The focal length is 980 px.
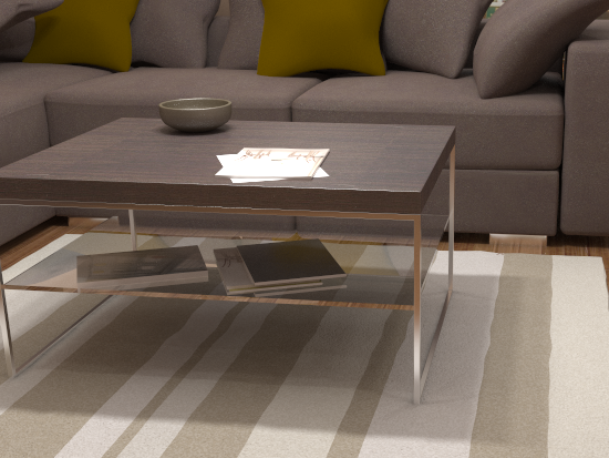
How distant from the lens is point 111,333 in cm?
299

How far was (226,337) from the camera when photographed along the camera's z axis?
115 inches

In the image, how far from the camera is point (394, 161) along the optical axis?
8.55 feet

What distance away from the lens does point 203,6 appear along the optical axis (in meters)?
4.70

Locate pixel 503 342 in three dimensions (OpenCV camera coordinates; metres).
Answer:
(0.58, 0.33, 2.81)

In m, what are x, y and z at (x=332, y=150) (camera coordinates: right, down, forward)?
(0.08, -0.22, 2.76)

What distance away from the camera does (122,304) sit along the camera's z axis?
3.22 metres

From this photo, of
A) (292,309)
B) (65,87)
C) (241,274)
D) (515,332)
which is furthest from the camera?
(65,87)

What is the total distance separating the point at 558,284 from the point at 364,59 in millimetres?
1414

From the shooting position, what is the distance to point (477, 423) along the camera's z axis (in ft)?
7.64

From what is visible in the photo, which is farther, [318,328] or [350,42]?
[350,42]

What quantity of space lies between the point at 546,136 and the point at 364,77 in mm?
951

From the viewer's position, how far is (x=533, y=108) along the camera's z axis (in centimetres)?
354

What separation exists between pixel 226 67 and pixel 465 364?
2.30m

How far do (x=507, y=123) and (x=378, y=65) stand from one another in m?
0.81

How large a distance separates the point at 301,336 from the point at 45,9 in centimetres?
223

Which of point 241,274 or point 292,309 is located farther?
point 292,309

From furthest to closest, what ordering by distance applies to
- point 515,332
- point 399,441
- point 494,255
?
1. point 494,255
2. point 515,332
3. point 399,441

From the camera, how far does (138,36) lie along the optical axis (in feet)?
15.5

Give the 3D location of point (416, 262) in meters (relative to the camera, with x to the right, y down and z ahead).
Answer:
(0.27, 0.08, 2.34)

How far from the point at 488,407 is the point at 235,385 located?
67 centimetres

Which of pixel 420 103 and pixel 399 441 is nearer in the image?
pixel 399 441

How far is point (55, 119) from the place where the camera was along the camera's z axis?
400cm
